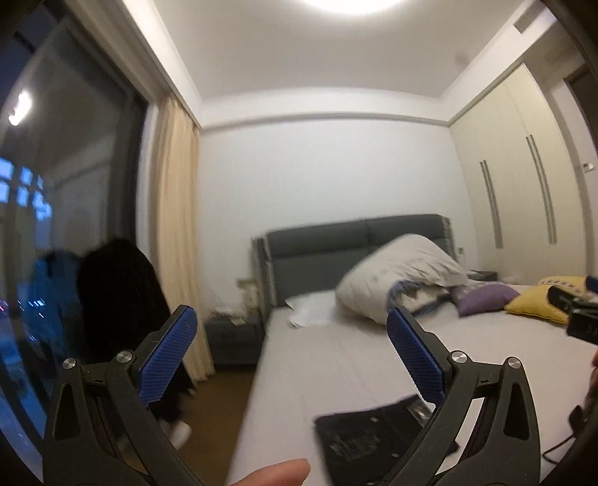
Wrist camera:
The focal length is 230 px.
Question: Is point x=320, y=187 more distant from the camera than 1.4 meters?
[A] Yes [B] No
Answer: [A]

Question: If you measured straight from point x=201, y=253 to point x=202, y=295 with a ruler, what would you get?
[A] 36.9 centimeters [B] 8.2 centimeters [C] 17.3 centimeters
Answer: [A]

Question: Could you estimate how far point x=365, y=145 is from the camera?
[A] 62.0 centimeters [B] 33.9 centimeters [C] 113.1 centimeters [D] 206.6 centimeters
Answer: [D]

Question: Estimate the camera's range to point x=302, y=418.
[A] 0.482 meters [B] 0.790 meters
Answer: [A]

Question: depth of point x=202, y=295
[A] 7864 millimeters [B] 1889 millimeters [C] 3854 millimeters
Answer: [B]

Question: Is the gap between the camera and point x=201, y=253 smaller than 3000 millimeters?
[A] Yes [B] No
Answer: [A]

